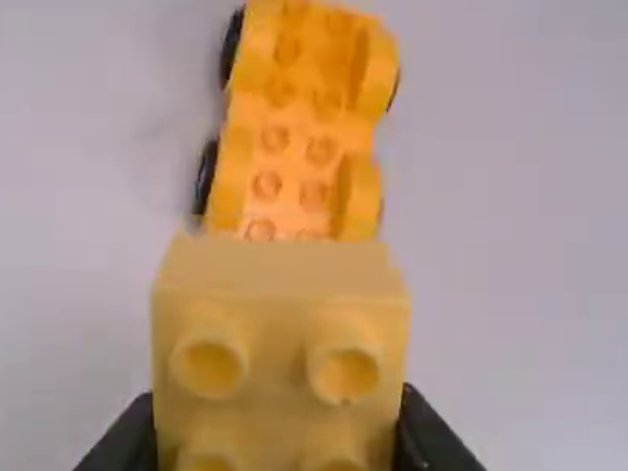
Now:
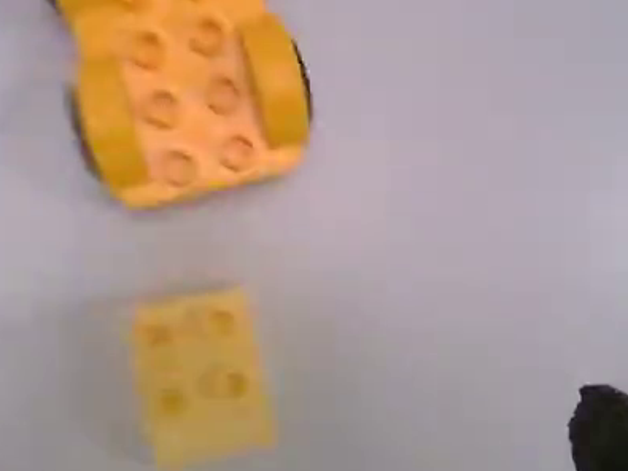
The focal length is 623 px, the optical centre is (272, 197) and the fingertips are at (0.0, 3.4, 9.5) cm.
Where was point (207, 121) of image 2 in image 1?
[295, 209]
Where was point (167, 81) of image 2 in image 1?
[280, 168]
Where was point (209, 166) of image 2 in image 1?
[283, 240]
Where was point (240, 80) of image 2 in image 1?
[332, 190]
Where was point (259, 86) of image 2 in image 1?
[348, 203]
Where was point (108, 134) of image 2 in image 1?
[229, 185]
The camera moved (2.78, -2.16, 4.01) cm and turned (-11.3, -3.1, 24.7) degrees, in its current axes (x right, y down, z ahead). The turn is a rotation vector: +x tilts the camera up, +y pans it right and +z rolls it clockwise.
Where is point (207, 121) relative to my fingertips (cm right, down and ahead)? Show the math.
In image 1: (295, 209)
Lens distortion: small
With the camera's turn undone = (295, 209) rotated by (11.3, 3.1, -24.7) degrees = (305, 70)
Disparity in x = 305 - 207 = 98 px
Pixels from centre = 305 - 272 = 33 px
Depth = (focal length × move right - pixels from centre × move ahead) / disparity = (623 × 2.78 - 33 × 4.01) / 98 = (1731.94 - 132.33) / 98 = 1599.61 / 98 = 16.3 cm
Right of the camera = (x - centre x) × depth / focal length = (207 - 272) × 16.3 / 623 = -1.7 cm
Down from the camera = (y - centre y) × depth / focal length = (121 - 197) × 16.3 / 623 = -2.0 cm
Offset = (right, down, depth) - fingertips = (-1.7, -2.0, 16.3) - (0.0, 3.4, 9.5) = (-1.7, -5.4, 6.8) cm
Is that point where the fingertips would close? no
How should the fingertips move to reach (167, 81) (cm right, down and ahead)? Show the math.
In image 1: (280, 168)
Lens distortion: small
With the camera's turn undone = (280, 168) rotated by (11.3, 3.1, -24.7) degrees = (274, 38)
Disparity in x = 274 - 167 = 107 px
Pixels from centre = 274 - 272 = 2 px
Depth = (focal length × move right - pixels from centre × move ahead) / disparity = (623 × 2.78 - 2 × 4.01) / 107 = (1731.94 - 8.02) / 107 = 1723.92 / 107 = 16.1 cm
Right of the camera = (x - centre x) × depth / focal length = (167 - 272) × 16.1 / 623 = -2.7 cm
Down from the camera = (y - centre y) × depth / focal length = (81 - 197) × 16.1 / 623 = -3.0 cm
Offset = (right, down, depth) - fingertips = (-2.7, -3.0, 16.1) - (0.0, 3.4, 9.5) = (-2.7, -6.4, 6.6) cm
Is that point where the fingertips would close? no
